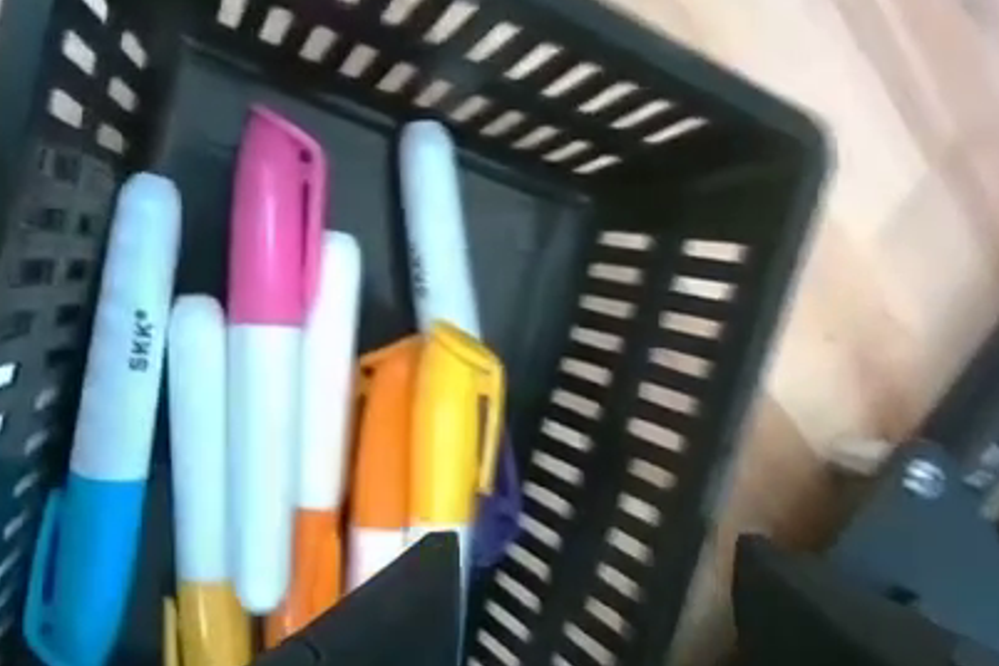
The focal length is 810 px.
the yellow cap at (456,426) alignment move from the gripper's centerline:
2.4 centimeters to the left; 0.1 centimeters up
the yellow cap at (456,426) camera range:
15.3 centimeters
